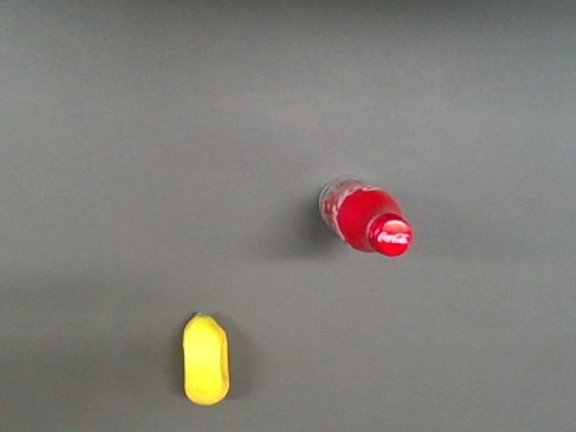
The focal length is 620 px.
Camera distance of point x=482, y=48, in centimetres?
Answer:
approximately 59.1 centimetres
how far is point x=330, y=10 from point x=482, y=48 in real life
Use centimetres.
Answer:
approximately 14.7 centimetres
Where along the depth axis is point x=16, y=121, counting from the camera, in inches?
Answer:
approximately 22.1 inches
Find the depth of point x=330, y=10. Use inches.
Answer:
approximately 22.6 inches
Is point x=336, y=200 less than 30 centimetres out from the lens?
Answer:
nope
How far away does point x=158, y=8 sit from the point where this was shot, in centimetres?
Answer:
approximately 55.8 centimetres
